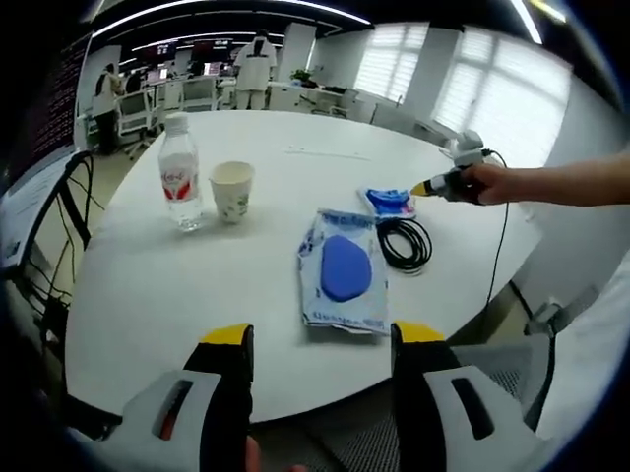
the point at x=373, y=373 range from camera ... 0.197 m
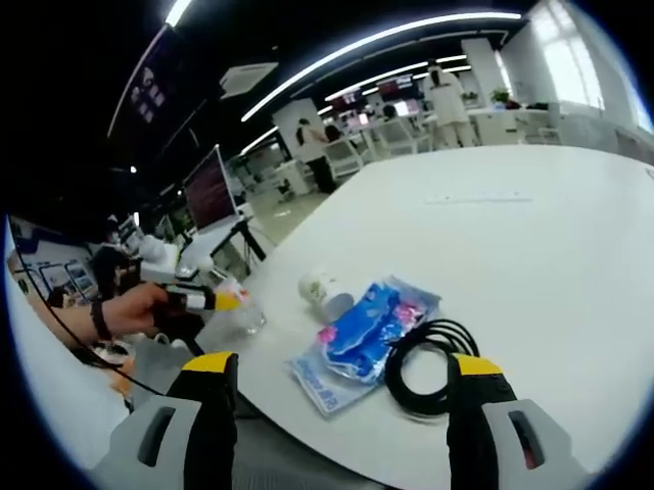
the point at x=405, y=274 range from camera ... 0.365 m
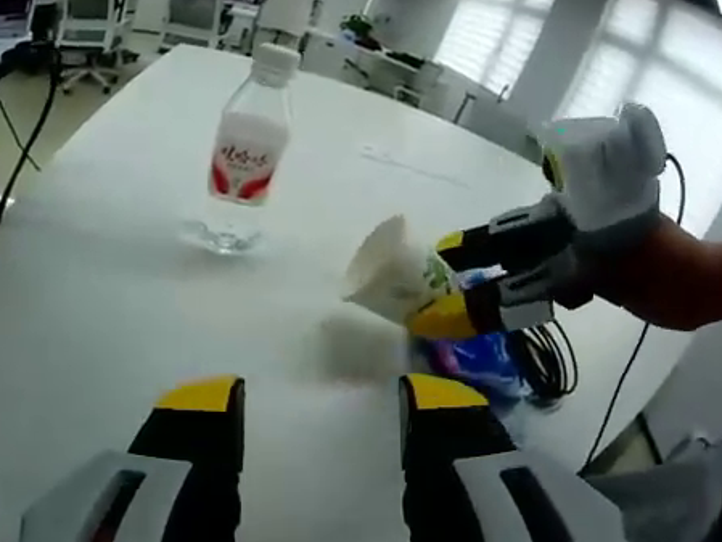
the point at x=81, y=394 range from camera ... 0.147 m
